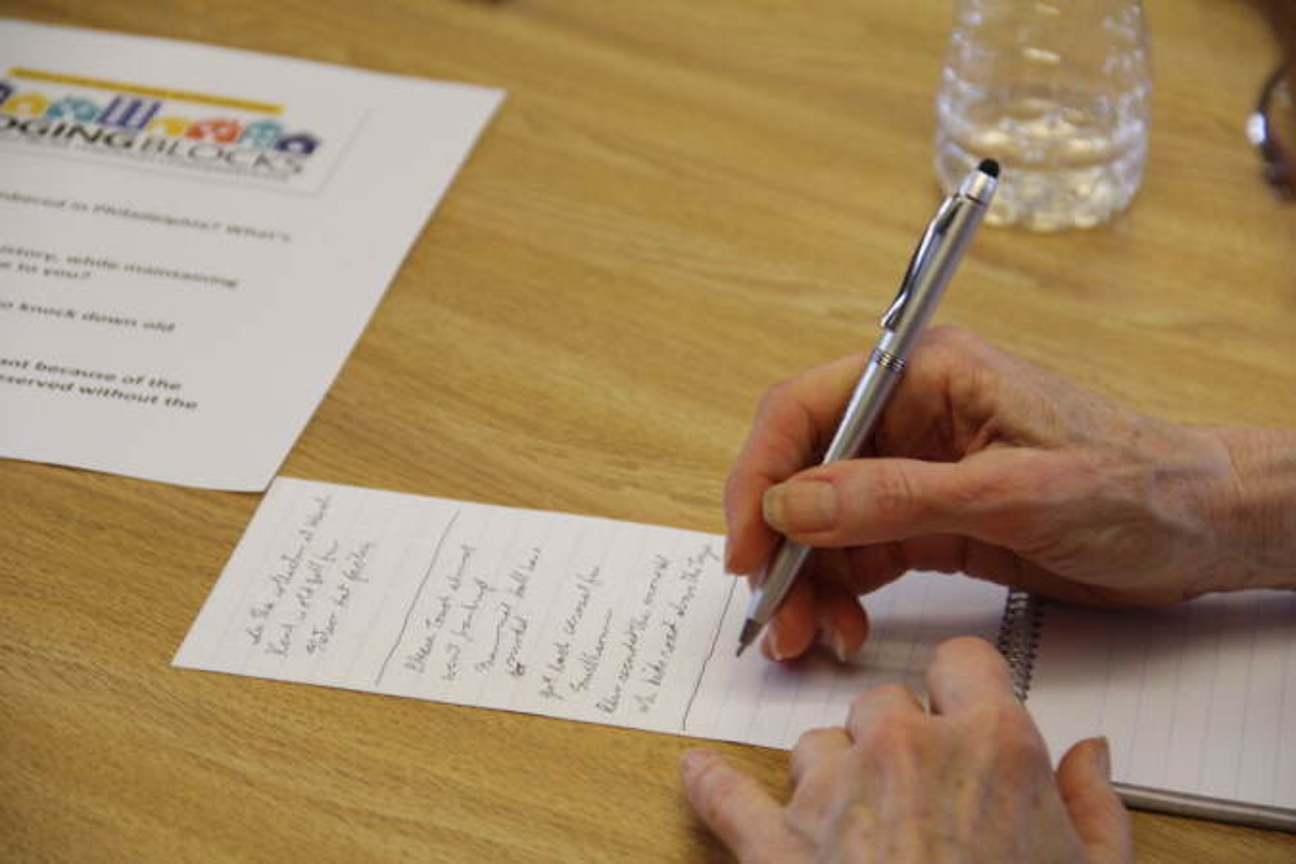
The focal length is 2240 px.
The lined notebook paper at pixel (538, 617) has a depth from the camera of 0.58 m.
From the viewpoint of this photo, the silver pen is 0.56 m away.
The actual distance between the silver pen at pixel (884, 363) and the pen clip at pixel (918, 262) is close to 0.03 m.
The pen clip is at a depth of 0.54 m.
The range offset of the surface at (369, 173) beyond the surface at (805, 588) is 0.16 m.
